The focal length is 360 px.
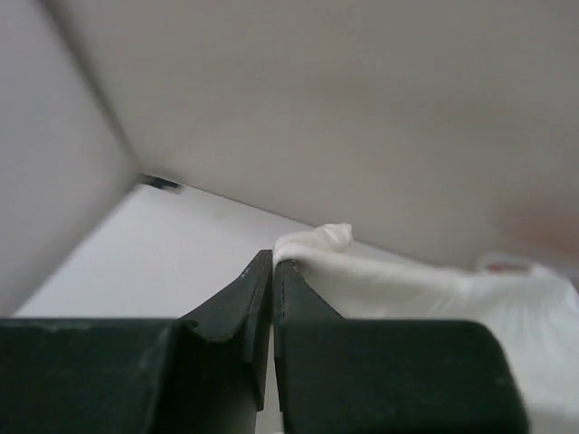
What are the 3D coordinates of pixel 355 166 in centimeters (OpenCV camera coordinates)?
(11.4, -9.7, 62.1)

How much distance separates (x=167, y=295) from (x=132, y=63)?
0.466m

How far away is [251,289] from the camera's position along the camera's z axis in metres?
0.099

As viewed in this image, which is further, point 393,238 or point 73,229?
point 73,229

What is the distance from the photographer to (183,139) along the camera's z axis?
77.6cm

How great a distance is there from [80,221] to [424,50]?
814mm

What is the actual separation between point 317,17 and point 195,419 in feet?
1.734

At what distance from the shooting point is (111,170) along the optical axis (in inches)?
33.93

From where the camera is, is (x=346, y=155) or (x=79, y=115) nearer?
(x=346, y=155)

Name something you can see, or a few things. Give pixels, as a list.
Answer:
- white t-shirt (434, 289)

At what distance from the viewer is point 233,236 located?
823mm

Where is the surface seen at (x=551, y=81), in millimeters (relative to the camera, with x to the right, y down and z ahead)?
(307, -165, 411)

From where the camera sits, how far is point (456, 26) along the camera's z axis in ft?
1.354

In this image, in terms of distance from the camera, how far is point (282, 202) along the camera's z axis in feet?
2.552

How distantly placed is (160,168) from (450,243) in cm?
69.7

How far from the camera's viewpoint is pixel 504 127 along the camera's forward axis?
18.45 inches

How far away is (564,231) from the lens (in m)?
0.539
